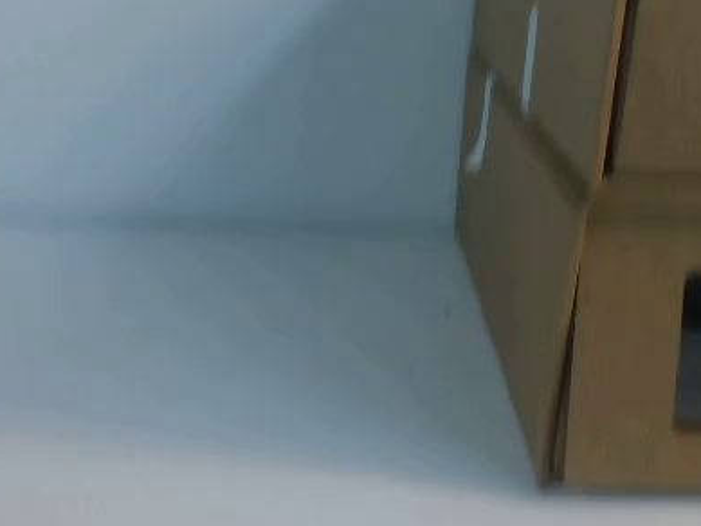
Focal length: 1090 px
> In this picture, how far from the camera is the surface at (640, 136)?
40.3 cm.
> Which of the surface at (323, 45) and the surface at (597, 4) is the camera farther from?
The surface at (323, 45).
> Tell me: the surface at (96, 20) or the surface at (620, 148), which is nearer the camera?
The surface at (620, 148).
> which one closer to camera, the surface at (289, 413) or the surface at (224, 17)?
The surface at (289, 413).
